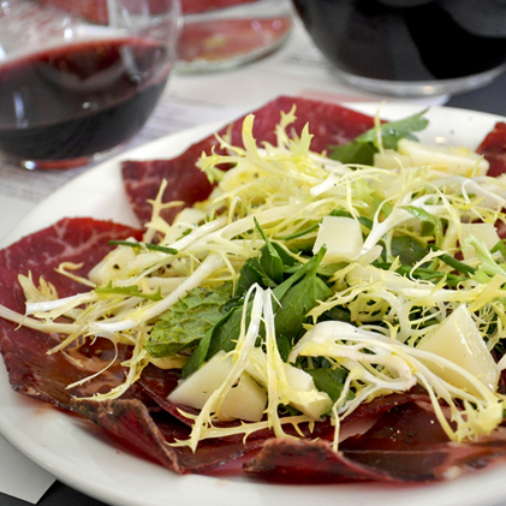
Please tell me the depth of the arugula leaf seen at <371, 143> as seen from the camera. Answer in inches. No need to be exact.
About 17 inches.

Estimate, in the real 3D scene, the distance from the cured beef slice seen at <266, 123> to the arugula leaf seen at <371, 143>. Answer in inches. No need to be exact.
About 2 inches.

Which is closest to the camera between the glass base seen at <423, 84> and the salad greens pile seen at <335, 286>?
The salad greens pile.

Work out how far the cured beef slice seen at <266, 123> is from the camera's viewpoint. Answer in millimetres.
About 456 millimetres.

